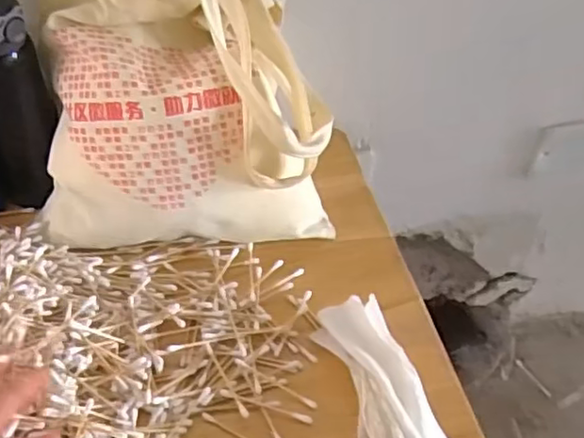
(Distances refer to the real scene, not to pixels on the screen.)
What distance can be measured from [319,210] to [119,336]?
22.1 cm

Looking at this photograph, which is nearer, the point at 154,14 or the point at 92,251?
the point at 154,14

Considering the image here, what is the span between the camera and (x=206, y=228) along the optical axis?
56.9 cm

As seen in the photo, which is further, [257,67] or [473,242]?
[473,242]

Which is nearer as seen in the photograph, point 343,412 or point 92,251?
point 343,412

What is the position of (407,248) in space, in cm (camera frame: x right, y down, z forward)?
(15.7, 4.1, 93.3)

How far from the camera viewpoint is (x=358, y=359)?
508mm

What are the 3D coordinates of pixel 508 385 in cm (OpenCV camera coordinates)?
(33.6, 26.6, 107.8)

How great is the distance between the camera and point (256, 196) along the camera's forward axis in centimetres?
56.2

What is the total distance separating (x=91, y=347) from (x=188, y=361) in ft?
0.27

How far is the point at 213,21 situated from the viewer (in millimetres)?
493

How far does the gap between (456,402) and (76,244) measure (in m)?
0.35

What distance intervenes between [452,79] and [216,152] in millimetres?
471

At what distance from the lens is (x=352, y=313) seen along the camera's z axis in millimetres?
539

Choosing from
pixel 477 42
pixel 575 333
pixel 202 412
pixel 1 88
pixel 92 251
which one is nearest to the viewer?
pixel 202 412

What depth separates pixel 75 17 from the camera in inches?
20.24

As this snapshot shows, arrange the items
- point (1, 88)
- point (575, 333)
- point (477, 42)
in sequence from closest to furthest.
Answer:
point (1, 88)
point (477, 42)
point (575, 333)

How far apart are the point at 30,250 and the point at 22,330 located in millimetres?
104

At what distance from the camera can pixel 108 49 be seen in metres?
0.51

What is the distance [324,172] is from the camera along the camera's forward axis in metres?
0.66

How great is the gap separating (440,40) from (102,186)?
0.55 meters

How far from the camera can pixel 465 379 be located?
107.4 cm

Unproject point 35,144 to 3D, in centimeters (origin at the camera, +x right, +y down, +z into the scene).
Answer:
(-24.4, -7.1, 57.4)
